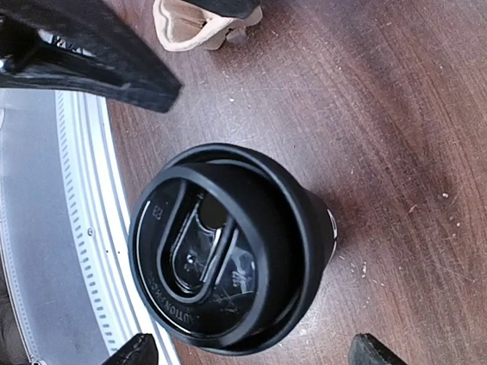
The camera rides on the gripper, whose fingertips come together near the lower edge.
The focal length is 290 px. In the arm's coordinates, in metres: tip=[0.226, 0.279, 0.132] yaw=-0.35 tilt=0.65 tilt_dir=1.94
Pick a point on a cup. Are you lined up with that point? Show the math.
Cup: pixel (233, 243)
Spot straight below the gripper: (261, 347)
Gap right in the image ≈ -0.007 m
Gap up in the image ≈ 0.039 m
Image right, in the arm's axes = (cos(yaw), sin(yaw)) = (cos(-0.35), sin(-0.35)) = (0.939, -0.343)
Image up, in the arm's axes = (-sin(yaw), cos(yaw)) = (0.343, 0.939)
Move = gap right × image right + gap up × image up = -0.007 × (0.939, -0.343) + 0.039 × (0.343, 0.939) = (0.007, 0.039) m
New position = tip + move = (0.226, 0.279) + (0.007, 0.039) = (0.233, 0.318) m
Distance to move = √(0.007² + 0.039²) = 0.040 m
Lined up (within 0.02 m)? 0.040 ≥ 0.02, so no
